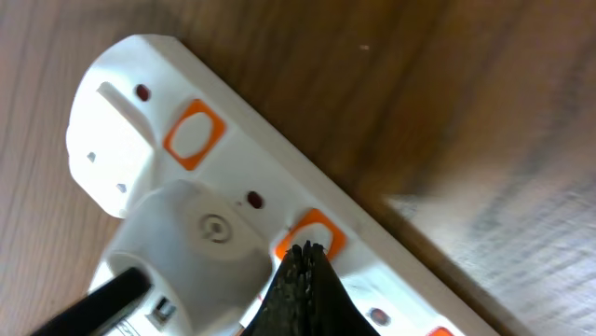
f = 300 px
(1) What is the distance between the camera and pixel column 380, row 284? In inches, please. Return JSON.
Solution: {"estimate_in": 3.7}
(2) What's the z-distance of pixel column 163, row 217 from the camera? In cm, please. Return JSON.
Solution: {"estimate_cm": 7.9}
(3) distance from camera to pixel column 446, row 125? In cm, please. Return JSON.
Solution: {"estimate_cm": 9.3}
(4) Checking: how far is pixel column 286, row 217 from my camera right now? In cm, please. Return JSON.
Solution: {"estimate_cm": 9.9}
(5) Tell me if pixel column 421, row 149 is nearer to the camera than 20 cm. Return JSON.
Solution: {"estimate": true}
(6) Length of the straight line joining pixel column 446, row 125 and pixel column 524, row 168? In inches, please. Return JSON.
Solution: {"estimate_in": 1.0}
